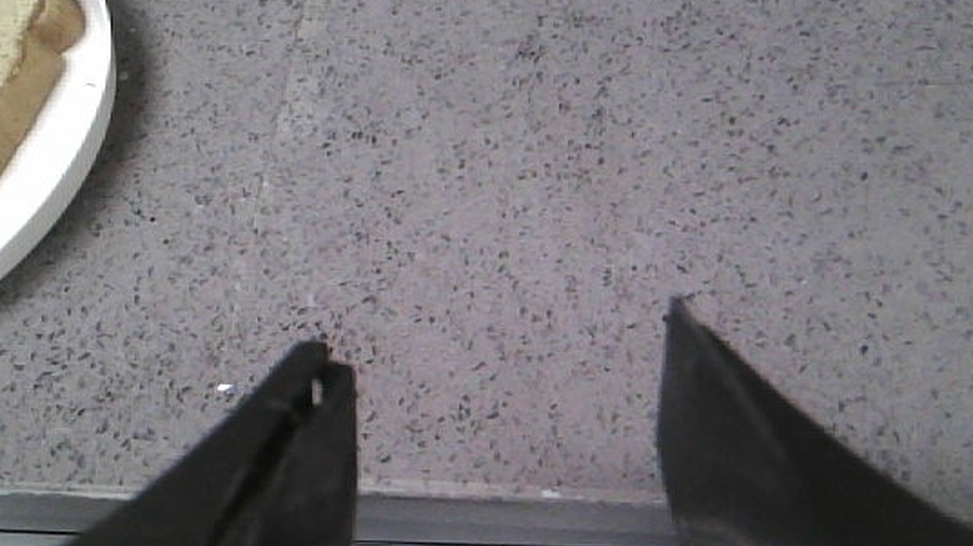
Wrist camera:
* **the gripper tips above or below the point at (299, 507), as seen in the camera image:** Above.
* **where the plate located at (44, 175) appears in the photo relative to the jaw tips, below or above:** Above.
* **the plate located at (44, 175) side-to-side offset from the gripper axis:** 14.8cm left.
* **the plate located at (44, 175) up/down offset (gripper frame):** 3.8cm down.
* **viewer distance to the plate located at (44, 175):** 29.4cm.
